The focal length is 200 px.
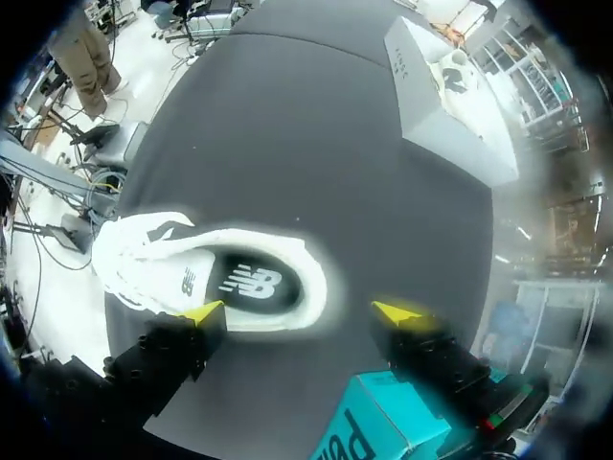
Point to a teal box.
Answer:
[383, 422]

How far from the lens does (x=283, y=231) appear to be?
9.39 inches

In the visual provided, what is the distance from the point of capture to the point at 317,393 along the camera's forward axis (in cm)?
22.4

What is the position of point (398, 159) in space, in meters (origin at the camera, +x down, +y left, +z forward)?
(-0.112, -0.151, 0.271)

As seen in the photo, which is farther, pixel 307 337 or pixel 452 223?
pixel 452 223

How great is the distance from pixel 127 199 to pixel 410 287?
432 millimetres

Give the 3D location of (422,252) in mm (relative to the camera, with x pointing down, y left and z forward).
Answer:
(30, -183, 263)

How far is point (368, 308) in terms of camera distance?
24.4 cm

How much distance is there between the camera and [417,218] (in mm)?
266

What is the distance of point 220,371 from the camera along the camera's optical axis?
211mm

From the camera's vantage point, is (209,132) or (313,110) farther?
(313,110)

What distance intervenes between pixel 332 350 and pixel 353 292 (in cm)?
8.4

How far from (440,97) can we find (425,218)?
187 millimetres

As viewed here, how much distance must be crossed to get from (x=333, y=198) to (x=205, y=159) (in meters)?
0.176

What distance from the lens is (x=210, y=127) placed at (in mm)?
237

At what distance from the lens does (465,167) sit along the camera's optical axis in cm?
28.7

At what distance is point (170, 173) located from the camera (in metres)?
0.224
